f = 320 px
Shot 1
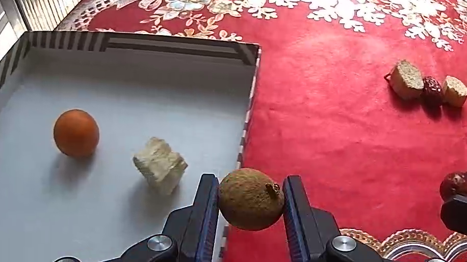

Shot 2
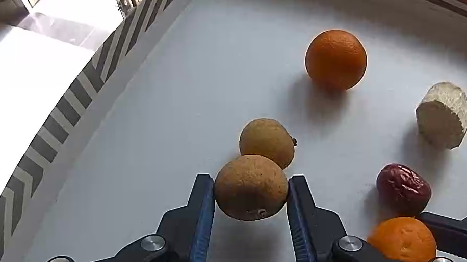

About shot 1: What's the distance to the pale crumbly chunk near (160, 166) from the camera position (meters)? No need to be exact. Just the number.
0.16
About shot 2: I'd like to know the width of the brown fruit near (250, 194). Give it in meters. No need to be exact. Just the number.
0.03
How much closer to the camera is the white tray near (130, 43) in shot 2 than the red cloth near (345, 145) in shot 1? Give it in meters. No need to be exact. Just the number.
0.05
